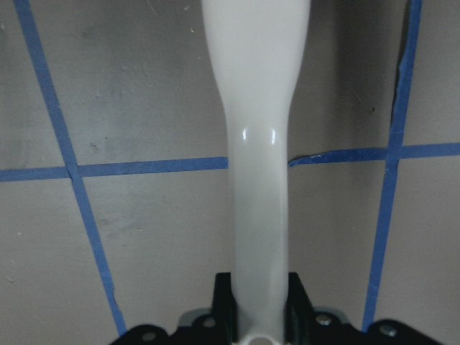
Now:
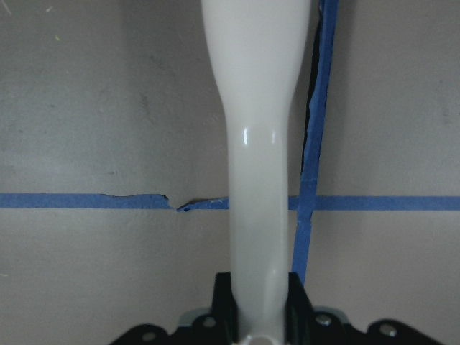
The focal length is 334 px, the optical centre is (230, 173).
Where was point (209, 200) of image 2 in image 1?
[310, 156]
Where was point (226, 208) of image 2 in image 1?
[324, 162]
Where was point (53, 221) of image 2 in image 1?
[181, 182]
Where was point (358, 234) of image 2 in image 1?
[440, 178]
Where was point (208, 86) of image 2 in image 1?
[312, 58]
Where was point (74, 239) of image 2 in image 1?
[197, 196]
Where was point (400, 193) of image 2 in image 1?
out of view
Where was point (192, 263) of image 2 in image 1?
[293, 211]
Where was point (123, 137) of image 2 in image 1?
hidden
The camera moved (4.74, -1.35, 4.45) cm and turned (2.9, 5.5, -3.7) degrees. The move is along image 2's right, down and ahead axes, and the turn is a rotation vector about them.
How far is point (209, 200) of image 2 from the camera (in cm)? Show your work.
In image 1: (310, 156)
Lens distortion: small
Without the rotation = (310, 156) rotated by (-2.9, -5.5, 3.7) degrees = (277, 177)
Shift in x = 277 - 209 = 68 px
Pixels from centre = 277 - 230 = 47 px
Depth = (focal length · move right - pixels from centre · move ahead) / shift = (334 · 4.74 - 47 · 4.45) / 68 = (1583.16 - 209.15) / 68 = 1374.01 / 68 = 20.2 cm
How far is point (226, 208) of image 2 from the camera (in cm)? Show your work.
In image 1: (324, 162)
Lens distortion: small
Without the rotation = (324, 162) rotated by (-2.9, -5.5, 3.7) degrees = (290, 184)
Shift in x = 290 - 226 = 64 px
Pixels from centre = 290 - 230 = 60 px
Depth = (focal length · move right - pixels from centre · move ahead) / shift = (334 · 4.74 - 60 · 4.45) / 64 = (1583.16 - 267) / 64 = 1316.16 / 64 = 20.6 cm
